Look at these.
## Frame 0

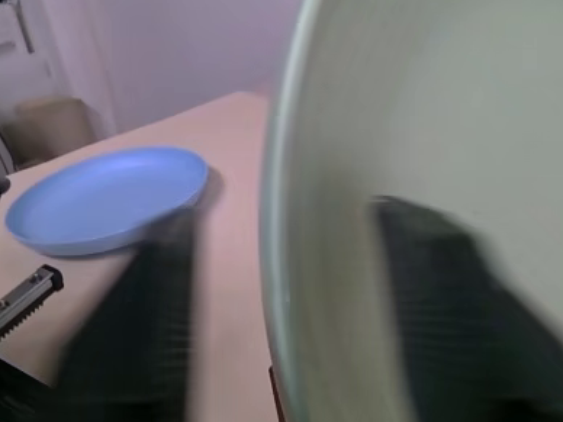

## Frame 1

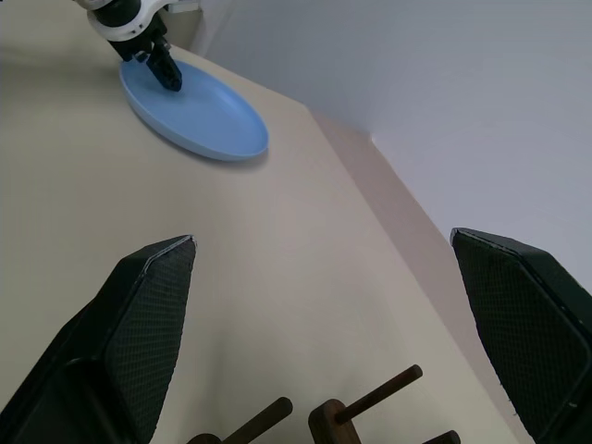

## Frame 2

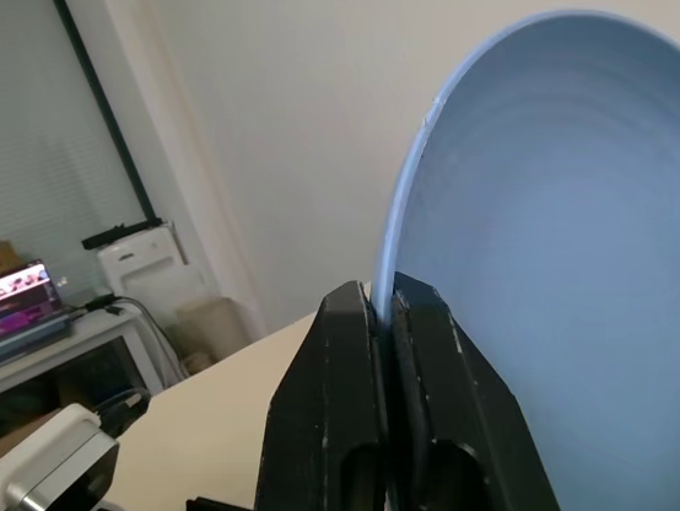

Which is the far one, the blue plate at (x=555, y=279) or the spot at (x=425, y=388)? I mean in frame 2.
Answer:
The blue plate at (x=555, y=279)
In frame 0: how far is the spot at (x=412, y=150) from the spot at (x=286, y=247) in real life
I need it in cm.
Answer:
5.2 cm
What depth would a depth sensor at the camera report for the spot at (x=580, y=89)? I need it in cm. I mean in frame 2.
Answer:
14.8 cm
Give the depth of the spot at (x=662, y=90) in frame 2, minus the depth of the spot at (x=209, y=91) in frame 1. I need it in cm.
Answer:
-36.3 cm
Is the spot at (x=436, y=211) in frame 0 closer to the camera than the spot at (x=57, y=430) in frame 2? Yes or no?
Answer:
Yes
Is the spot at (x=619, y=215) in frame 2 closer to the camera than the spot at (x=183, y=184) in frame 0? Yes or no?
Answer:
Yes
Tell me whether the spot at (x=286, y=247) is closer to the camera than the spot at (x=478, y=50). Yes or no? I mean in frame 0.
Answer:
Yes
